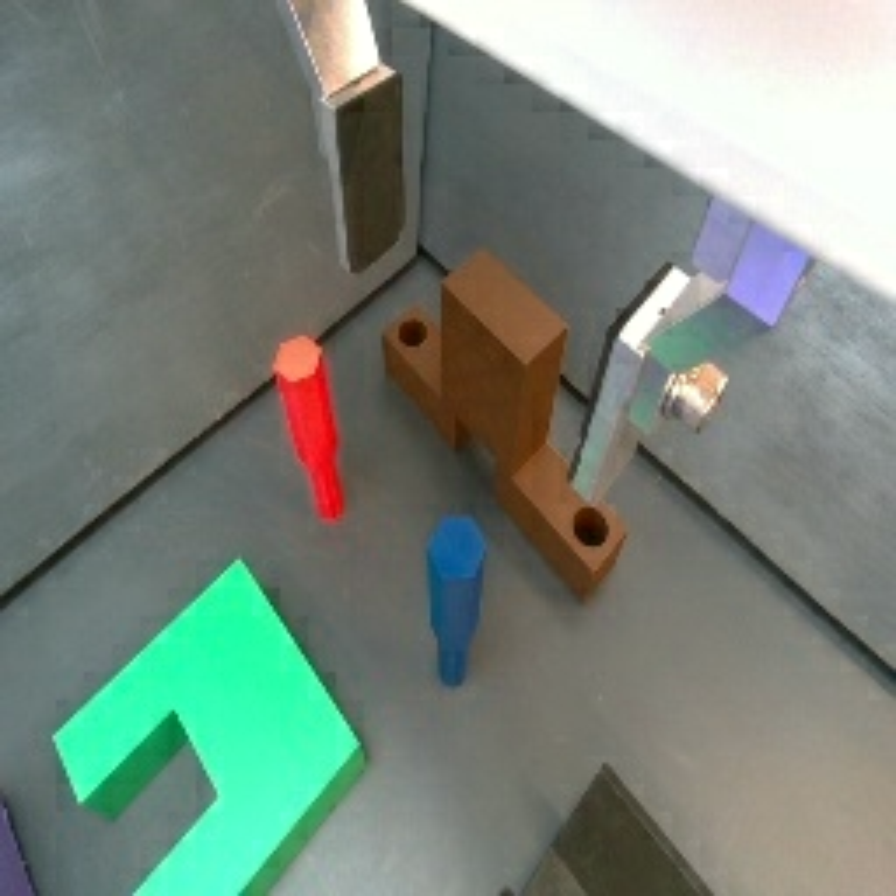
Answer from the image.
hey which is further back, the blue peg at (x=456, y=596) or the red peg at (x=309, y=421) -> red peg
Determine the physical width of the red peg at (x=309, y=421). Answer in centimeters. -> 2.4
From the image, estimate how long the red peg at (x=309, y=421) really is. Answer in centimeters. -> 9.6
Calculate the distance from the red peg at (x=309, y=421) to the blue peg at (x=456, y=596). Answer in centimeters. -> 10.3
